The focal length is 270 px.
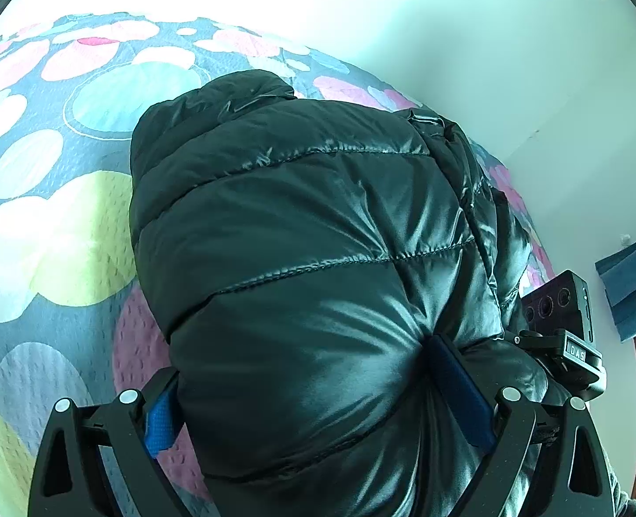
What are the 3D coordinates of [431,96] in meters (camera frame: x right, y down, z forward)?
(0.309, -0.447, 0.604)

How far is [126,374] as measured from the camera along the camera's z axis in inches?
4.01

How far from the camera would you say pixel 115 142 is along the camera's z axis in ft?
0.52

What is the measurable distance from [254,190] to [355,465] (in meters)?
0.10

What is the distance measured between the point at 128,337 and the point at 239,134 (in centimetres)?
11.3

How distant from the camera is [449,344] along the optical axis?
3.68 inches

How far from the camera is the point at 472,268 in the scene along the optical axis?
0.378ft

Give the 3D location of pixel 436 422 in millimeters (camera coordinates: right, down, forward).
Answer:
(46, 63, 84)

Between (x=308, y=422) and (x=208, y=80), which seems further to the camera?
(x=208, y=80)

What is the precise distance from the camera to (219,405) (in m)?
0.07

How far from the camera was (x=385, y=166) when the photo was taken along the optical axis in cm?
11.4

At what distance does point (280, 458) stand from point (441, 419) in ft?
0.20

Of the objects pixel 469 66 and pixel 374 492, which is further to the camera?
pixel 469 66

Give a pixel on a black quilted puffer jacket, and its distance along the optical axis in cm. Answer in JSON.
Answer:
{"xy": [302, 262], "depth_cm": 8.6}

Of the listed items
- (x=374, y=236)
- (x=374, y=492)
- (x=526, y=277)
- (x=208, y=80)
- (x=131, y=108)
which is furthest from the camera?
(x=526, y=277)

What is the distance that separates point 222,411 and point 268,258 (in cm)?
5.1

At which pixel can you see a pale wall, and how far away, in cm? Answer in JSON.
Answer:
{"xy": [496, 69], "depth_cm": 50.6}

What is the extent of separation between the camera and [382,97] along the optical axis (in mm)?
459

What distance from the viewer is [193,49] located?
0.863ft

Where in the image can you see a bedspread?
(48, 243)
